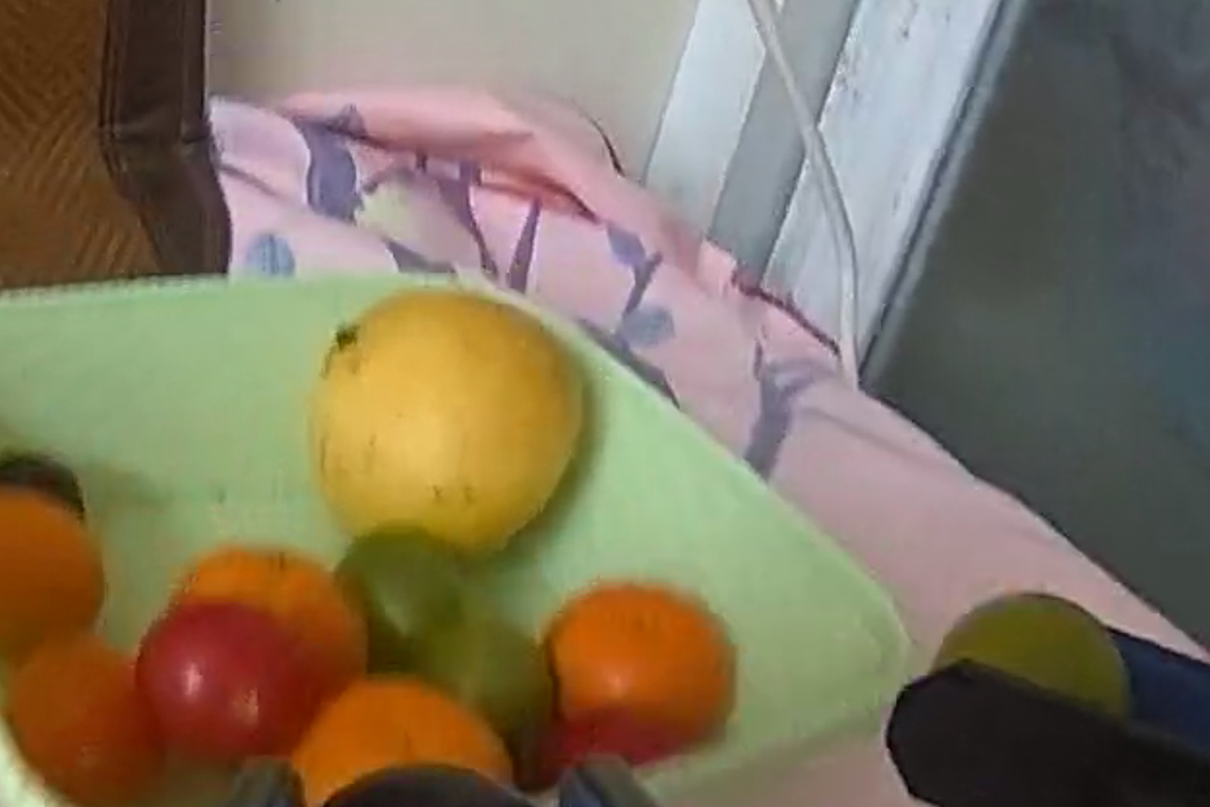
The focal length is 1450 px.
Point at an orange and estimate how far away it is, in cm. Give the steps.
Pixel: (626, 651)
Edges: (546, 635), (734, 680)
Apparent size = √((734 − 546)² + (680 − 635)²) = 193 px
Actual size ≈ 3.9 cm
Distance = focal length × actual size ÷ apparent size = 1450 × 3.9 ÷ 193 = 29.3 cm
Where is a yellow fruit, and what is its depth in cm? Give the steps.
Pixel: (442, 415)
Edges: (312, 398), (580, 438)
Apparent size = √((580 − 312)² + (438 − 398)²) = 271 px
Actual size ≈ 6.0 cm
Distance = focal length × actual size ÷ apparent size = 1450 × 6.0 ÷ 271 = 32.1 cm
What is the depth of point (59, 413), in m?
0.320
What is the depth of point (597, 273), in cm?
51.7
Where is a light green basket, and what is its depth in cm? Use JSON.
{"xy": [175, 389], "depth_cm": 33.2}
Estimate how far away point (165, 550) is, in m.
0.327
